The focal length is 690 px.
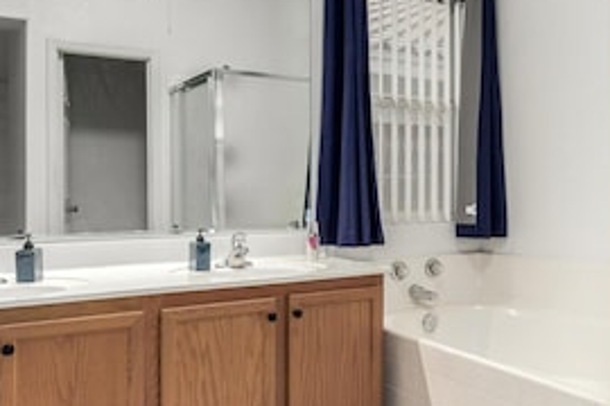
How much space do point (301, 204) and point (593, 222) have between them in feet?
4.28

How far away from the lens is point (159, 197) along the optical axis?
2864 mm

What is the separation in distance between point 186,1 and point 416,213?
1.44 m

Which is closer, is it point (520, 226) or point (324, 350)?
point (324, 350)

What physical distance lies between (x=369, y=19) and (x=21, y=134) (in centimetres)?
156

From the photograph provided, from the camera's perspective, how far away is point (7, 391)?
82.8 inches

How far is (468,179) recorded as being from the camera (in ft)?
11.2

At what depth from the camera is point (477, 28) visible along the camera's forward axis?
341cm

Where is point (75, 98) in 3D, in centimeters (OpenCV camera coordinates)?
(-82, -39, 270)

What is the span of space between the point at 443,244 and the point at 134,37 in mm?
1732

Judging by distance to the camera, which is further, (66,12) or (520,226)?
(520,226)

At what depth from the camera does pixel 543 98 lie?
125 inches

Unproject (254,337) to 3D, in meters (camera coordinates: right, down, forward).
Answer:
(-0.16, 0.47, 2.47)

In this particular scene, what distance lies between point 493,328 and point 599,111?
45.7 inches

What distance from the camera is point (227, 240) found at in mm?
2988

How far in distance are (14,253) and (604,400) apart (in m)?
2.01

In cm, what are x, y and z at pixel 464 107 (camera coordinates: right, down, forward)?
(82, -49, 343)

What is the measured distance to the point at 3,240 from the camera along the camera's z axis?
2.62 meters

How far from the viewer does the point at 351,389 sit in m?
2.66

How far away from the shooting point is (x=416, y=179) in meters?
3.41

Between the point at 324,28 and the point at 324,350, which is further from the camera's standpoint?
the point at 324,28
